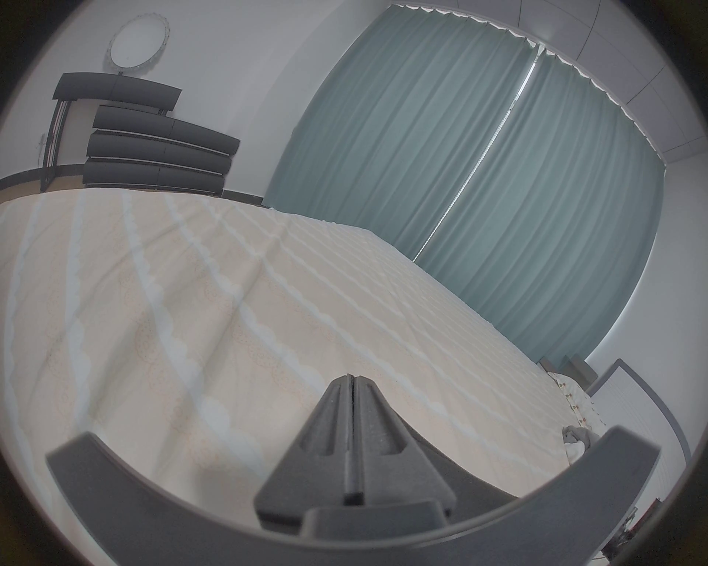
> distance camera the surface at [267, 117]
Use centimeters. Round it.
125
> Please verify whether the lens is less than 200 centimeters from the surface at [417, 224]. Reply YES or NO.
YES
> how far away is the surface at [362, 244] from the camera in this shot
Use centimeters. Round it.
69
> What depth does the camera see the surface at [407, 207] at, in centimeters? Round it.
128
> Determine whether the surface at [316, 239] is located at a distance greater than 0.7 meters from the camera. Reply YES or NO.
NO
